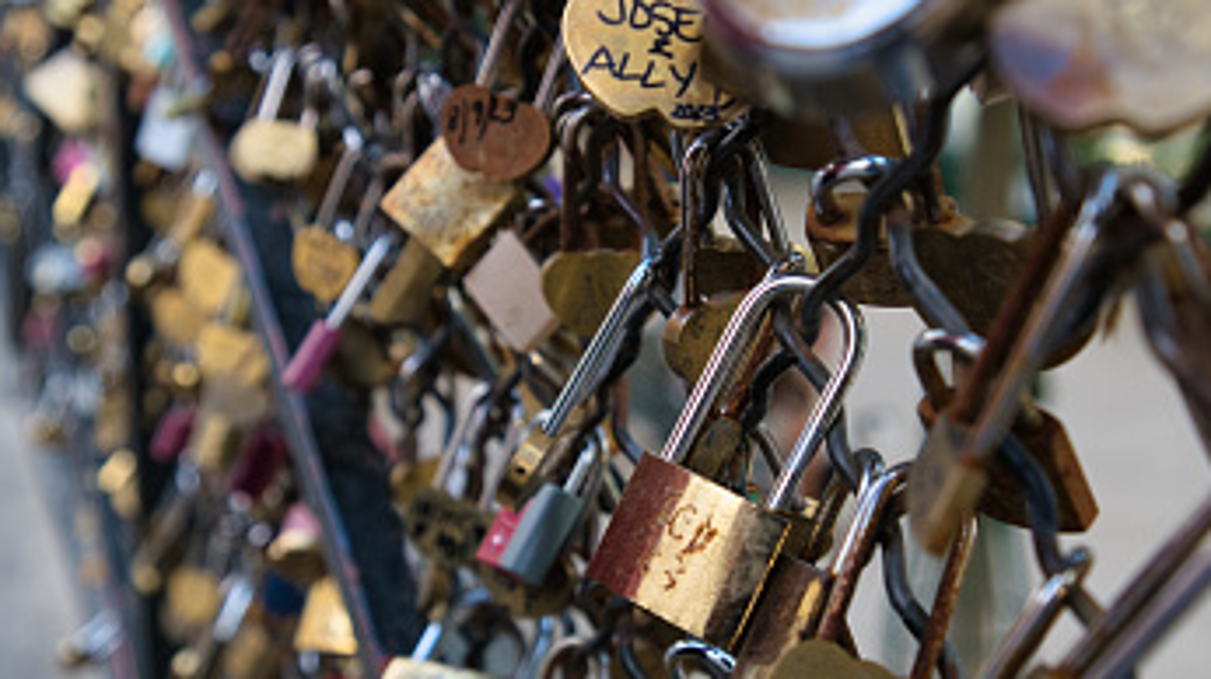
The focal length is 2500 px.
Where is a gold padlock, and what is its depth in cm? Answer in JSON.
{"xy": [701, 516], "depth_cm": 48.9}
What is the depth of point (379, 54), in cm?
68.1
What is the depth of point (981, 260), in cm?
44.8
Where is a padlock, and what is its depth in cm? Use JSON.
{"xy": [642, 12], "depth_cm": 48.1}
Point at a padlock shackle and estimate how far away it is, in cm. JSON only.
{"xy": [729, 376], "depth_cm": 49.8}
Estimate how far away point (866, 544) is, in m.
0.474
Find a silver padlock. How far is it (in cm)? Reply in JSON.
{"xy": [544, 519], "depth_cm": 55.7}
